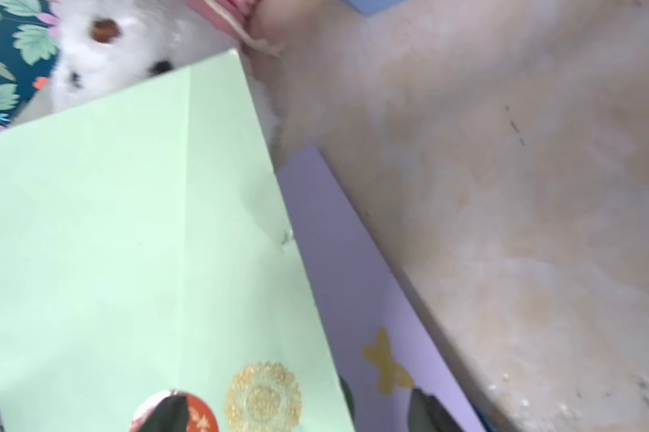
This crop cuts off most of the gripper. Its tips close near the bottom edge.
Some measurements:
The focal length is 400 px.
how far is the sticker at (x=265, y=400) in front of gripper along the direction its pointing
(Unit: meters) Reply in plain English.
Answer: 0.023 metres more.
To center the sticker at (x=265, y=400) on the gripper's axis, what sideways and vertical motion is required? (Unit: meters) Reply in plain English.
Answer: Shift 0.007 metres left and 0.024 metres down.
